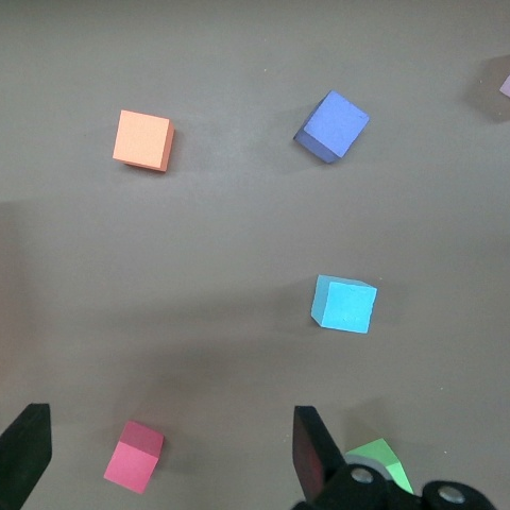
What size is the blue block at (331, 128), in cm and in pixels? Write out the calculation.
True size ≈ 7.1 cm
Edges: (314, 152), (350, 103)
Size in pixels = √((350 - 314)² + (152 - 103)²) = 61 px
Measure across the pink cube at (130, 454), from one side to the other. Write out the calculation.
True size ≈ 5.6 cm
Edges: (116, 448), (155, 465)
Size in pixels = √((155 - 116)² + (465 - 448)²) = 43 px
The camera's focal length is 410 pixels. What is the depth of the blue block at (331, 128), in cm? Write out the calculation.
Depth = focal length · true size / size in pixels = 410 · 7.1 / 61 = 47.7 cm
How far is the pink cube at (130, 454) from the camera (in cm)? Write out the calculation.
Depth = focal length · true size / size in pixels = 410 · 5.6 / 43 = 53.4 cm
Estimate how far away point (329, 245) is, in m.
0.565
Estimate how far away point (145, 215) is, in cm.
56.8
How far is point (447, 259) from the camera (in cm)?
56.2
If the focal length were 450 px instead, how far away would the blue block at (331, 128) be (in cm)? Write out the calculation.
Depth = focal length · true size / size in pixels = 450 · 7.1 / 61 = 52.4 cm
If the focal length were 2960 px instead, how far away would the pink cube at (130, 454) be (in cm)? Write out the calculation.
Depth = focal length · true size / size in pixels = 2960 · 5.6 / 43 = 385.5 cm
